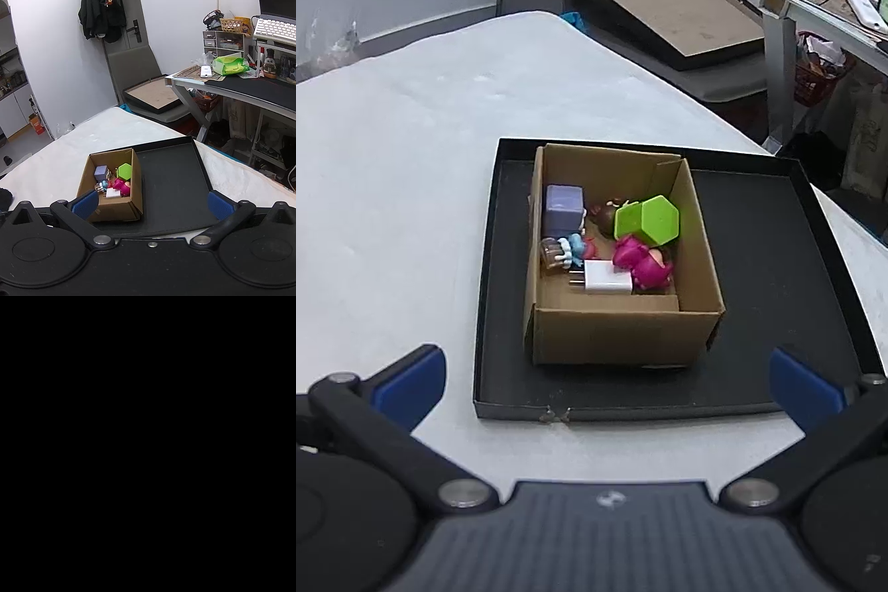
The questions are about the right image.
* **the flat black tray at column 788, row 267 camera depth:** 0.54 m
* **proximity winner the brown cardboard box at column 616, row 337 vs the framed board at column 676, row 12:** the brown cardboard box
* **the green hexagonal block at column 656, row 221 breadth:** 0.04 m
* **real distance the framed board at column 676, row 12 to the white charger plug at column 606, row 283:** 0.76 m
